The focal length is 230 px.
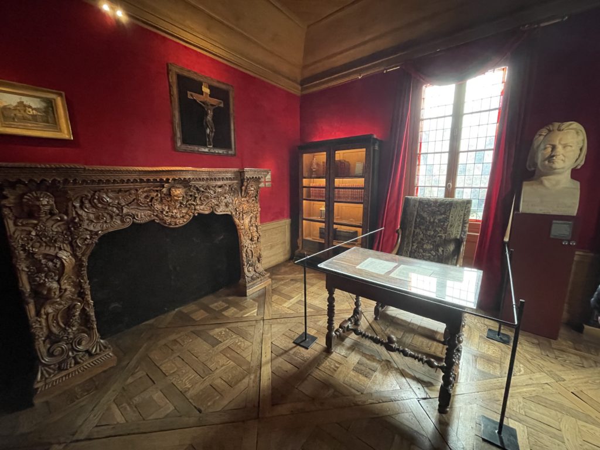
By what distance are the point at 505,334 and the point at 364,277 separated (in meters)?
1.80

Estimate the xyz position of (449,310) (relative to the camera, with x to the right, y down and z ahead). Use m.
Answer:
(0.88, 0.51, 1.34)

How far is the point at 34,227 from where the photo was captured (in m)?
1.53

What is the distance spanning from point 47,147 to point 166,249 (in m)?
1.25

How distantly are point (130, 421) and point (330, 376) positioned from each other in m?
1.34

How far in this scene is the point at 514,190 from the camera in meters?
2.41

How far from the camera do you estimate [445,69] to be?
2.61 m

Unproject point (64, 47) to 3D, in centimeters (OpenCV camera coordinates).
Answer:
(-183, -138, 177)

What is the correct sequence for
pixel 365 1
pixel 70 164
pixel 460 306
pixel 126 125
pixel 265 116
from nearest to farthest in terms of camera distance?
pixel 460 306, pixel 70 164, pixel 126 125, pixel 365 1, pixel 265 116

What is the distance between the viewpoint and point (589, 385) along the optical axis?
163 centimetres

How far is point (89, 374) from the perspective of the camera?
1780mm

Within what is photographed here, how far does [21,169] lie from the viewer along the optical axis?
1392mm

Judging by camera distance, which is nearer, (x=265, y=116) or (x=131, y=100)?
(x=131, y=100)

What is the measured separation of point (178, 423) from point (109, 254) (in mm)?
1563

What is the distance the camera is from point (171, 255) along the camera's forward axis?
2.56m

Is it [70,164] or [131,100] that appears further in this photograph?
[131,100]

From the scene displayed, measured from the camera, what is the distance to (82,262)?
1.77 metres

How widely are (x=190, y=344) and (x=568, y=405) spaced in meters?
2.83

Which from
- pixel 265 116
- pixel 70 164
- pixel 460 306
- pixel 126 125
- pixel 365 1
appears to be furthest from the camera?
pixel 265 116

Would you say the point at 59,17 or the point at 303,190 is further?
the point at 303,190

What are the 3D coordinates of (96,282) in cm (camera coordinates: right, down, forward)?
(-184, 52, 206)

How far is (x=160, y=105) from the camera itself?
92.3 inches

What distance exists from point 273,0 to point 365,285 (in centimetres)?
328
